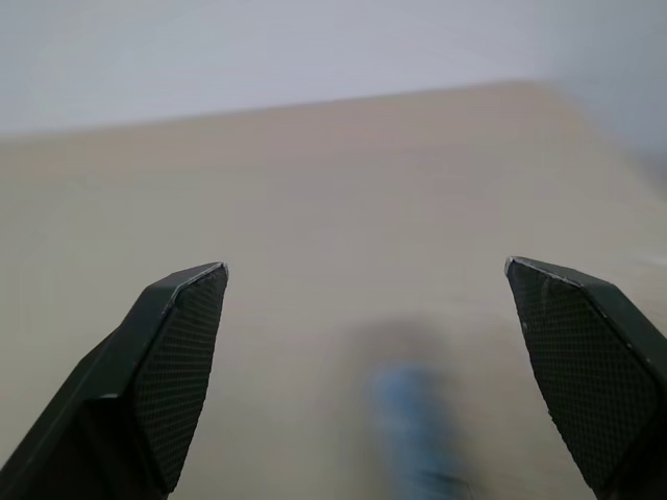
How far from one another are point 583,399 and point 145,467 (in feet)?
0.241

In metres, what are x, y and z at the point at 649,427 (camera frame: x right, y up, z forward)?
(0.045, -0.026, 0.059)

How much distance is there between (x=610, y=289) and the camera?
73 millimetres

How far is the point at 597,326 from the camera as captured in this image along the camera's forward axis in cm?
6.8

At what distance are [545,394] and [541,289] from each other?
0.022 metres

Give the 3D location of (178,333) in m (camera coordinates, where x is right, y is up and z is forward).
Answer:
(-0.027, -0.015, 0.071)

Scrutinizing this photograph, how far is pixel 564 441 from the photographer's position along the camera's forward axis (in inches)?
3.03

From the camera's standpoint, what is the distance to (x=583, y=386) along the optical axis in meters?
0.071

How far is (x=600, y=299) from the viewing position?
0.230ft

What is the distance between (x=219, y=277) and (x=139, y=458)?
0.143 feet

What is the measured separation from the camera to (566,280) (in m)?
0.077

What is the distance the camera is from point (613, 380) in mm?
64

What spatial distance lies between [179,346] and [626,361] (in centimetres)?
7.1

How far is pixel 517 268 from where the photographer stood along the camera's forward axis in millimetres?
97

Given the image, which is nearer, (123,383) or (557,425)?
(123,383)

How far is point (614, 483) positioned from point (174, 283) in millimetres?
81

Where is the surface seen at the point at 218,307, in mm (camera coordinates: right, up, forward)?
(-27, -14, 97)

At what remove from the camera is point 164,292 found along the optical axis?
0.073 metres
